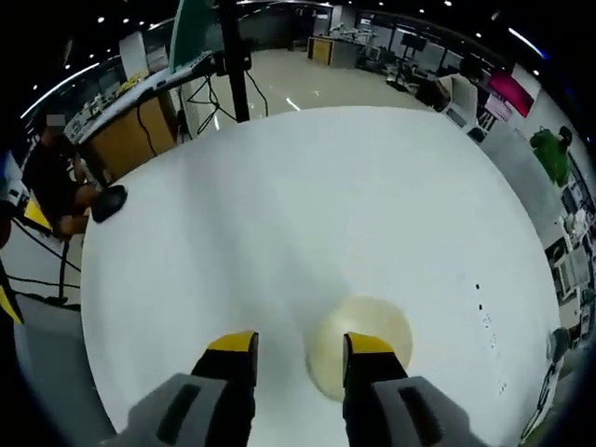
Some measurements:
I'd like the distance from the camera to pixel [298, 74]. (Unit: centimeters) Roughly 239.5 cm from the viewpoint.
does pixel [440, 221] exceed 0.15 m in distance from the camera Yes.
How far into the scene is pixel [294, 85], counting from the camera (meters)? Roughly 2.106 m from the viewpoint.
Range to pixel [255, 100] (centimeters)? Close to 181.5 cm.
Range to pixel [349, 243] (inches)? The depth is 9.1 in.
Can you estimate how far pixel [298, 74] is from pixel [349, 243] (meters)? Around 3.473 m, point to point.
